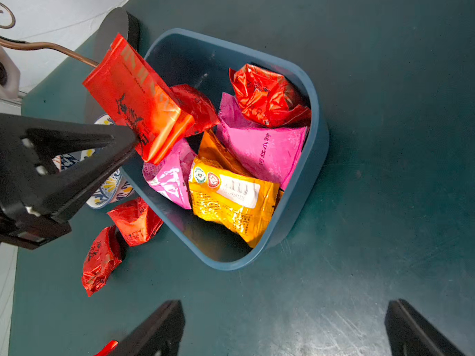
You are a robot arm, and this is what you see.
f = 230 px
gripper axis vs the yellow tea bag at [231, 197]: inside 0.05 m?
yes

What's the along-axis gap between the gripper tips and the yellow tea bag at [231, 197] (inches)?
About 4.5 in along the axis.

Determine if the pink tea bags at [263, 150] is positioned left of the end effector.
yes

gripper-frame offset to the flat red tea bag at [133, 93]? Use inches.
It's 4.4 in to the left, 2.7 in up and 5.2 in forward in the gripper's frame.

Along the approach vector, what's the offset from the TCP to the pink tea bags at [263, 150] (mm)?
Looks like 136 mm.

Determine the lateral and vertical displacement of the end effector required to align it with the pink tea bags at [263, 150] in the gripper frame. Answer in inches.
The alignment correction needed for the pink tea bags at [263, 150] in the gripper's own frame is 0.4 in to the left and 0.9 in up.

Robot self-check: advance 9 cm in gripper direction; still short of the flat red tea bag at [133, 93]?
yes

